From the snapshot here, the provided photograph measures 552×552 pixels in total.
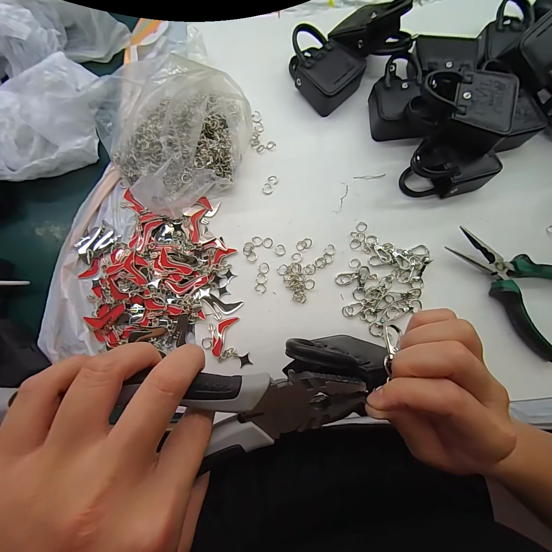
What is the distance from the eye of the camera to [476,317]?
288 mm

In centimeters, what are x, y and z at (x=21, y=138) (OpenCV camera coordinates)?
(-30.0, -16.3, 30.5)

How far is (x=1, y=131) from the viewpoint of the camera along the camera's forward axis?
30.0cm

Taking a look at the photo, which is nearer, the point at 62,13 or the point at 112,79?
the point at 112,79

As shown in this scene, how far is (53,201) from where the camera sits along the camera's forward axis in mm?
344

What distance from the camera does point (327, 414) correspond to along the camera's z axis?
0.153 meters

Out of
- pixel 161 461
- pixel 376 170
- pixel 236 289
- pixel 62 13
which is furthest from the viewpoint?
pixel 62 13

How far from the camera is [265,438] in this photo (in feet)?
0.460

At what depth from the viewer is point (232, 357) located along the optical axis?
28.2cm

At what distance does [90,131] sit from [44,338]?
0.267 metres

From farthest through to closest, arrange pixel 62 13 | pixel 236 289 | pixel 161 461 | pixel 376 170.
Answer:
pixel 62 13
pixel 376 170
pixel 236 289
pixel 161 461

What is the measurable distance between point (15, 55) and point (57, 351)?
367 mm

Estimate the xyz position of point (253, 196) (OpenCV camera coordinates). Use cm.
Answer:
(-2.8, -10.1, 32.7)

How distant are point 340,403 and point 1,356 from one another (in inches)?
13.22

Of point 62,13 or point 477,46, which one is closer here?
point 477,46

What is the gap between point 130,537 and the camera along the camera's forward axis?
86mm

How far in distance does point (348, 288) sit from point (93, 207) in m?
0.327

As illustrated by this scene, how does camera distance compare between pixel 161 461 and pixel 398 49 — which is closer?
pixel 161 461

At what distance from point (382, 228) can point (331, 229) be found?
0.200ft

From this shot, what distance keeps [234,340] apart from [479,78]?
0.381 m

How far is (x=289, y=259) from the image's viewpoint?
305mm

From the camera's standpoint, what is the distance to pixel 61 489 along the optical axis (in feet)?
0.292

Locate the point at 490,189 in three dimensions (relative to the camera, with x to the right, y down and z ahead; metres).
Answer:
(0.265, -0.107, 0.320)
